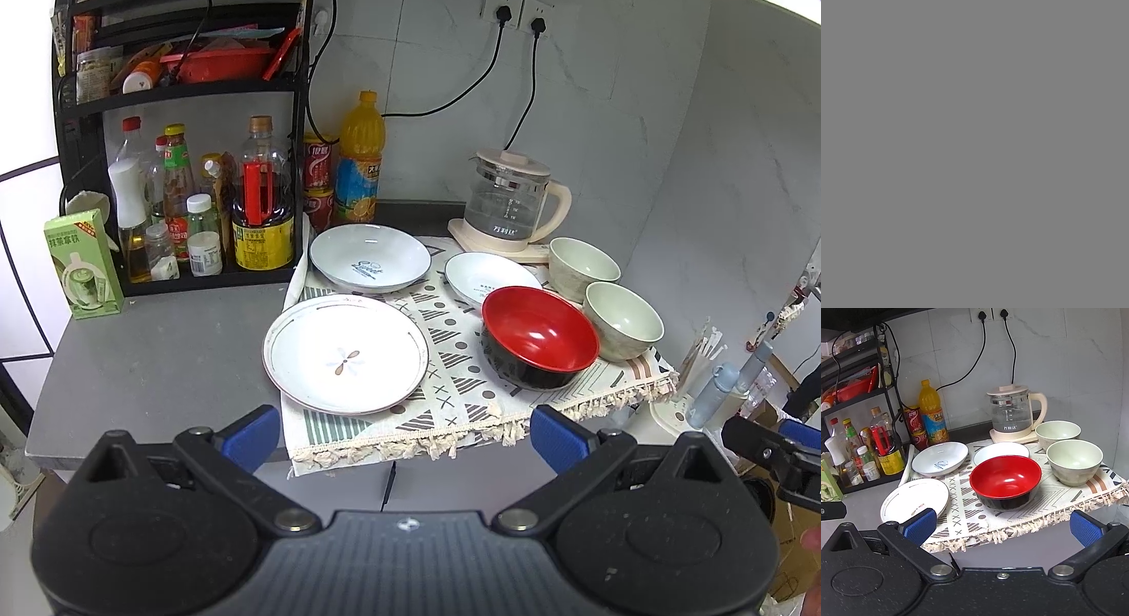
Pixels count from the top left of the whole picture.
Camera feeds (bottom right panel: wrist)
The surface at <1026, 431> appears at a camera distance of 70.9 cm.
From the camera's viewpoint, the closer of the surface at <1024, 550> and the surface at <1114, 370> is the surface at <1024, 550>.
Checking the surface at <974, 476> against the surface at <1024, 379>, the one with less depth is the surface at <974, 476>.
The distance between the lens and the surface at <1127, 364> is 77.6 cm.
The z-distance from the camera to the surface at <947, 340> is 68.1 cm.
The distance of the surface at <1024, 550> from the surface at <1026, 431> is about 40.4 cm.
